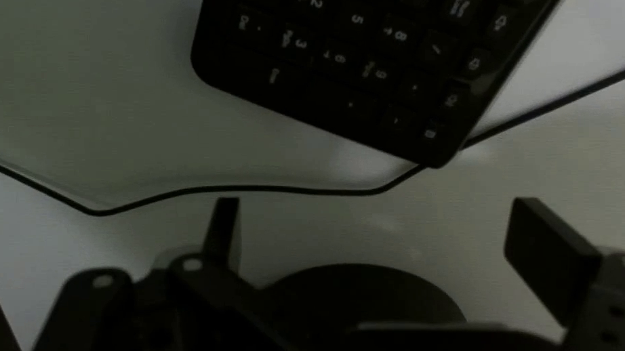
Q: how far away is the small corner key @ (430,133) from the camera in this shot
Roughly is fine.
A: 0.24 m
Q: Next, the distance between the small corner key @ (430,133) and the keyboard @ (355,22). Roughly is fine.
A: 0.07 m
Q: Tell me if pixel (235,129) is farther away than the keyboard @ (355,22).
A: Yes
Q: Which of these is closer to the viewer: pixel (32,219) or pixel (538,267)?
A: Pixel (538,267)
Q: How far into the scene is pixel (600,93), counting from the camera? Roughly is fine.
A: 0.25 m
Q: What is the distance between pixel (600,93) and pixel (32,219), measured point to point? Roughly is fine.
A: 0.34 m
Q: Checking: how far is pixel (48,169) from my camera right now? Roughly is fine.
A: 0.29 m
